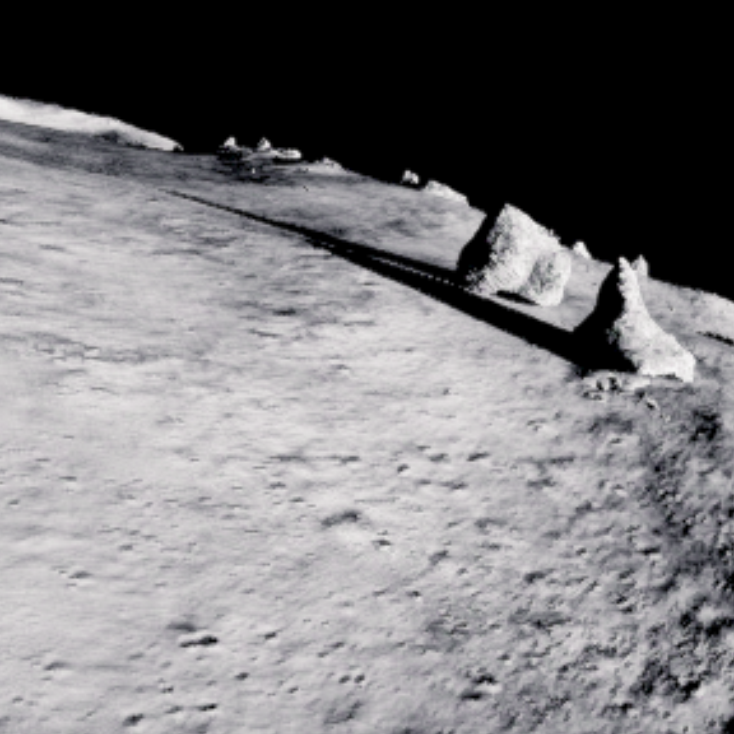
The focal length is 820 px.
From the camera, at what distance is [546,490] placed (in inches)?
1188

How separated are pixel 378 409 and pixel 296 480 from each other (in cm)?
744

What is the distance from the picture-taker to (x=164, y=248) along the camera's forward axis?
40.6 m

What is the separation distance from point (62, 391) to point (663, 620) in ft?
60.5

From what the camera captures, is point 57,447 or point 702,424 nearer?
point 57,447

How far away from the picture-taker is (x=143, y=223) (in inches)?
1735

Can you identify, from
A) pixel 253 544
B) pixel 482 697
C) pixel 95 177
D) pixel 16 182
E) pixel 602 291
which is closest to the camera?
pixel 482 697

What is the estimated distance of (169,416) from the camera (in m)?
25.6

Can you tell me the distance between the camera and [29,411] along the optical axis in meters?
22.7

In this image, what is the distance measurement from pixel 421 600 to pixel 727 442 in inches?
919

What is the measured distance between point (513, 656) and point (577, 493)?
11.1 m

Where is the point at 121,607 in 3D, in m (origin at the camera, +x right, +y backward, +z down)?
(-4.54, -17.22, 4.51)

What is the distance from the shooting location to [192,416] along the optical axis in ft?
85.8

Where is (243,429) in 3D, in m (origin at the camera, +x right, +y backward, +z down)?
(-3.64, -26.73, 1.81)

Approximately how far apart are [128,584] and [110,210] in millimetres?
30352

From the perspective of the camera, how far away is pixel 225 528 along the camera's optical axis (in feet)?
70.3

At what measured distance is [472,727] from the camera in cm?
1742

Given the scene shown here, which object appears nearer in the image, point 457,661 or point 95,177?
point 457,661

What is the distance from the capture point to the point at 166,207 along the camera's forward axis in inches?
2009

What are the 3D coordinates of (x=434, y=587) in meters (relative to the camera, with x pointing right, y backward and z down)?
(1.96, -22.36, 5.74)

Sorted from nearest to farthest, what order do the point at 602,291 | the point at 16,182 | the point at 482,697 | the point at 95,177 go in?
the point at 482,697 < the point at 16,182 < the point at 602,291 < the point at 95,177

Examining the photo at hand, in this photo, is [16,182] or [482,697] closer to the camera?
[482,697]

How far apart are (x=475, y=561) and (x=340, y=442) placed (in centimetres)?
656
